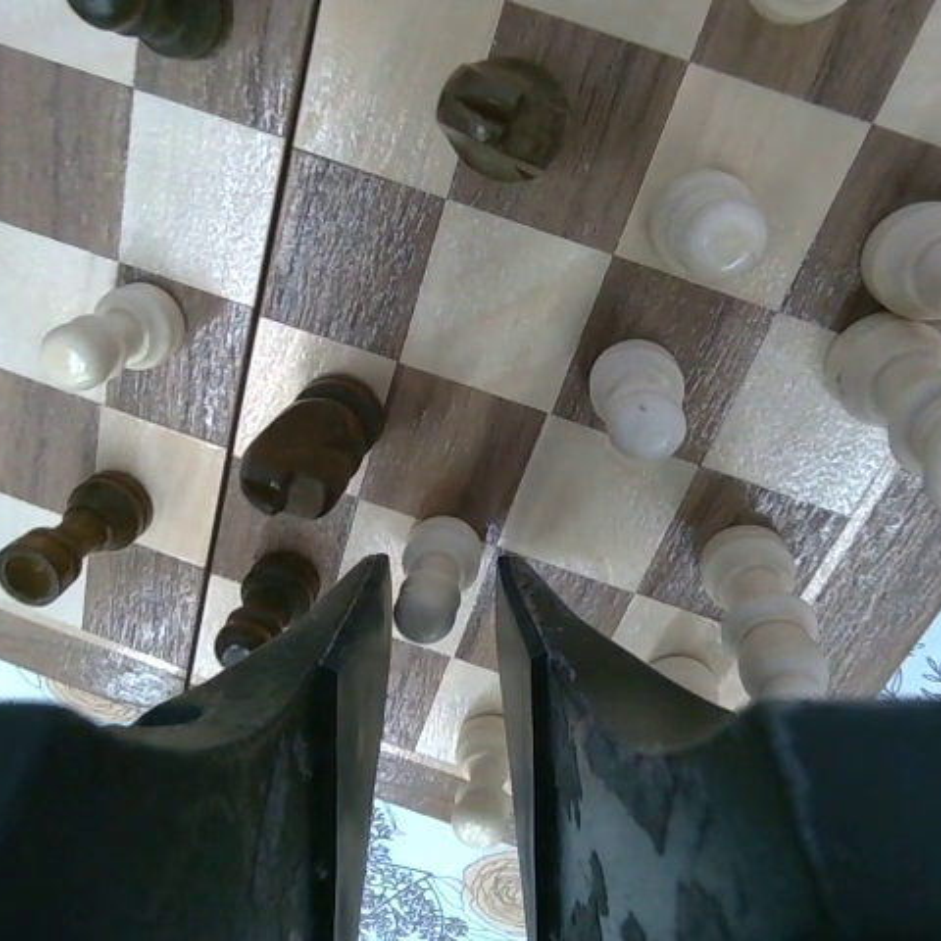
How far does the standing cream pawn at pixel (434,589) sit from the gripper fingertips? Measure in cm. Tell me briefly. Right now, the standing cream pawn at pixel (434,589) is 1.1 cm from the gripper tips.
